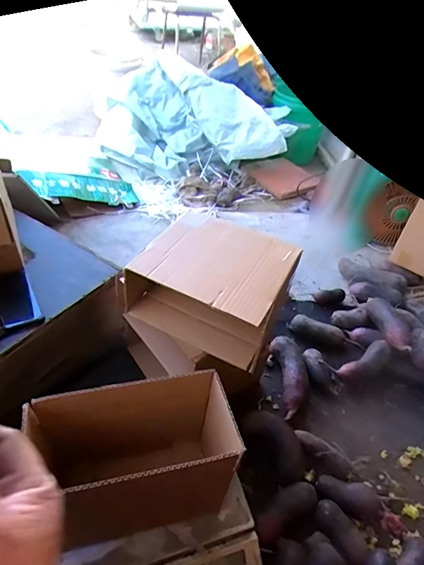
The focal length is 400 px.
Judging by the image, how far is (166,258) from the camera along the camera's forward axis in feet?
2.417

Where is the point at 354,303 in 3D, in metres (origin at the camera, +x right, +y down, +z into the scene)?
(0.444, 0.064, 1.231)

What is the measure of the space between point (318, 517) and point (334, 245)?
37.88 inches

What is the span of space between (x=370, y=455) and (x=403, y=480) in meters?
0.077

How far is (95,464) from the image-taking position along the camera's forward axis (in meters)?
0.663

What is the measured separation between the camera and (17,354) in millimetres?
815

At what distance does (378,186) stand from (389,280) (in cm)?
36.7

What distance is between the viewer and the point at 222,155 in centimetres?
172.8

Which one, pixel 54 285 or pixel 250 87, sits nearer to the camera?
pixel 54 285

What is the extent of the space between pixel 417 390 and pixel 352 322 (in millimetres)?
237

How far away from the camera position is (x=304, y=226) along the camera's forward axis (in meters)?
1.557

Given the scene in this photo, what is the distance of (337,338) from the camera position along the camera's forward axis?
1085mm

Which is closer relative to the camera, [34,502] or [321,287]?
[34,502]

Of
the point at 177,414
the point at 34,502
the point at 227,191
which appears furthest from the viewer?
the point at 227,191

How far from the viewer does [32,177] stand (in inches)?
59.01

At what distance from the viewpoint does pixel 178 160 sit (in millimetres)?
1790

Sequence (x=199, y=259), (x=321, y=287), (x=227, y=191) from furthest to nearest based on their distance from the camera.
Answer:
(x=227, y=191) > (x=321, y=287) > (x=199, y=259)

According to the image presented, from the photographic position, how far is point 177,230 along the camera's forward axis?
80.6 centimetres

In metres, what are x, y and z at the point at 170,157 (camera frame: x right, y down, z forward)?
(-0.187, -0.569, 1.797)

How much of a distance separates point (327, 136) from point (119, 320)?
153.4 centimetres

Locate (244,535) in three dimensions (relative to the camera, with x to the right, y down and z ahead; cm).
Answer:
(5.5, 42.4, 66.3)

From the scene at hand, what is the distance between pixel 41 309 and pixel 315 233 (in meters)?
1.013

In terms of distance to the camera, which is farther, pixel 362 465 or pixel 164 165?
pixel 164 165
